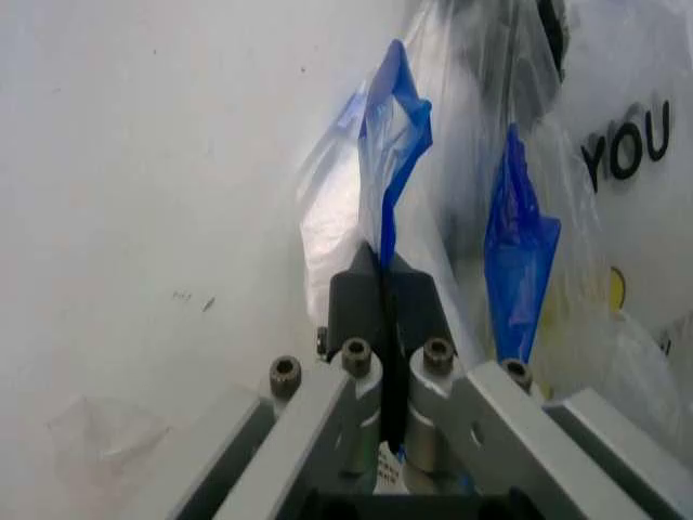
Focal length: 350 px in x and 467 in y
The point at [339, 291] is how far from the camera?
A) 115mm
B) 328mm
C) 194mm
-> A
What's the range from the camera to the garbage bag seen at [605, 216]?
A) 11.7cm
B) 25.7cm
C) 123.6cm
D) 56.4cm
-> B
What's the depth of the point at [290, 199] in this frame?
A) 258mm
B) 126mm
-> A
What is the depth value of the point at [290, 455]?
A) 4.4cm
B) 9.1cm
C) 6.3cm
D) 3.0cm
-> C
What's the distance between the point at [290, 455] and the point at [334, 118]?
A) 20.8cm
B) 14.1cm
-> A
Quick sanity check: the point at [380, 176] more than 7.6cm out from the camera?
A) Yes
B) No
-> A
